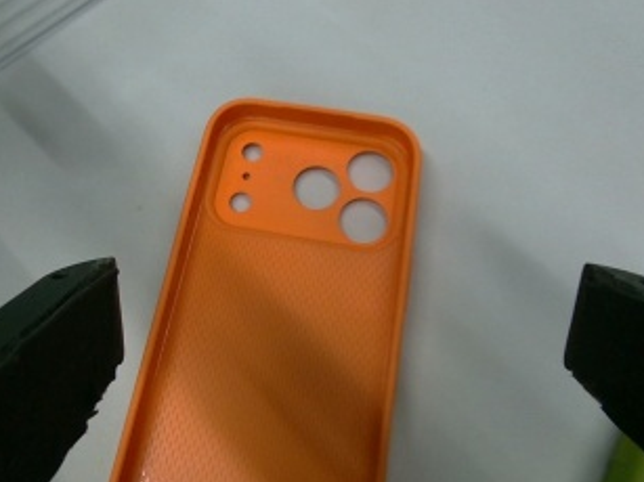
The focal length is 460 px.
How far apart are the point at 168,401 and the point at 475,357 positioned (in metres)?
0.099

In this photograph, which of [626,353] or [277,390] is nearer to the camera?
[626,353]

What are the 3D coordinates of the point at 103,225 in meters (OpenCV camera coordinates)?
(-0.080, -0.006, 0.162)

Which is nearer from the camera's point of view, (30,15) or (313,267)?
(313,267)

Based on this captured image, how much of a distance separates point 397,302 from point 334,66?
0.103m

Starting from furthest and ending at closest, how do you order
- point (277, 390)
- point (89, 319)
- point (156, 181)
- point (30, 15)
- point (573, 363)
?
point (30, 15) → point (156, 181) → point (277, 390) → point (573, 363) → point (89, 319)

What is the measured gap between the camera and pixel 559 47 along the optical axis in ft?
0.645

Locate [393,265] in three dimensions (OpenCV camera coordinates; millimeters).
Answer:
(24, 8, 158)

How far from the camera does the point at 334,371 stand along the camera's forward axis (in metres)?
0.146

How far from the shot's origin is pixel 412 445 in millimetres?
141

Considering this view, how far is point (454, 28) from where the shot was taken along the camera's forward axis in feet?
0.651

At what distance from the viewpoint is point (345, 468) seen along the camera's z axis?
0.136 m

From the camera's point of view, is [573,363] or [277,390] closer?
[573,363]

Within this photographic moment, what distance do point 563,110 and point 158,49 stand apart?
0.168m

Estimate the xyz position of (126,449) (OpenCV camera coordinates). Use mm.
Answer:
(-58, 62, 132)

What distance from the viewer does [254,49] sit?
0.630 feet

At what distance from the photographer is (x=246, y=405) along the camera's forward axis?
14.2cm

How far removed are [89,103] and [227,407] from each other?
13.3 cm

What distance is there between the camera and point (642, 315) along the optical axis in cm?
7.4

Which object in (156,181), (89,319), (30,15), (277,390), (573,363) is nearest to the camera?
(89,319)

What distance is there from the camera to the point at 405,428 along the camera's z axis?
142 millimetres

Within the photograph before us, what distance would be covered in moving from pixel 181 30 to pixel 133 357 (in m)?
0.139
